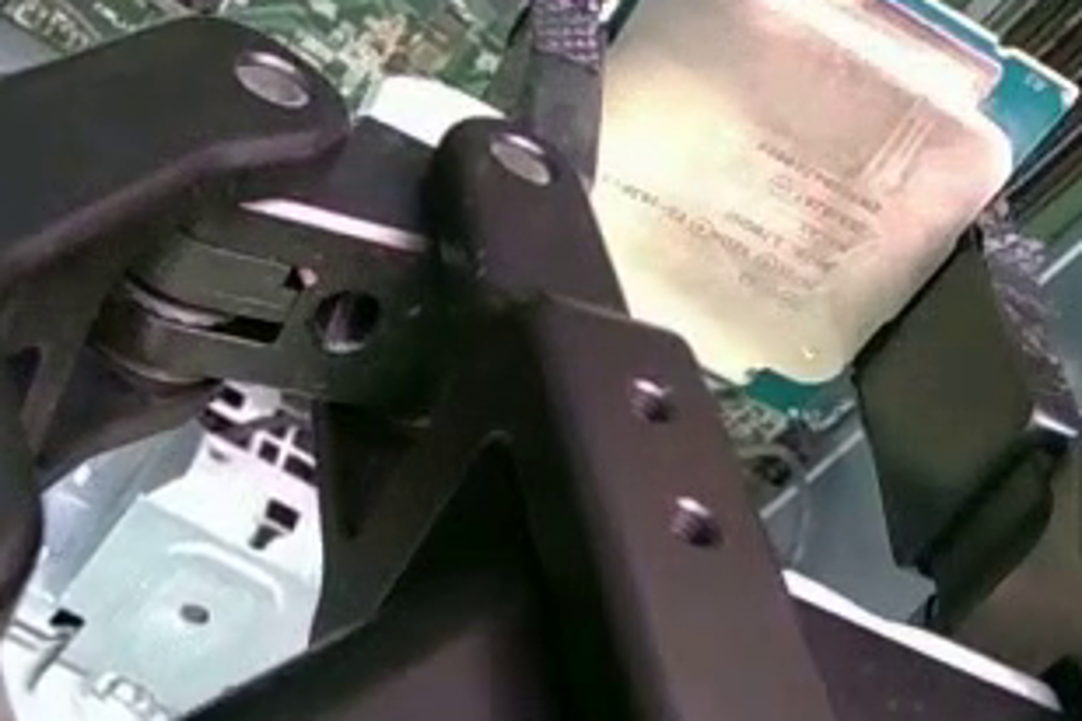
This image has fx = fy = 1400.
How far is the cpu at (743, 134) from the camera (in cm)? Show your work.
Real size: about 4.3 cm
Opposite edges: (602, 46), (941, 257)
Apparent size = sqrt((941 - 602)^2 + (257 - 46)^2) = 399 px
Distance from the camera = focal length * real size / apparent size = 1400 * 4.3 / 399 = 15.1 cm
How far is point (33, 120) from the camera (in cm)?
8.7
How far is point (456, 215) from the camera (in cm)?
10.3
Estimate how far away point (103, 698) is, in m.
0.30
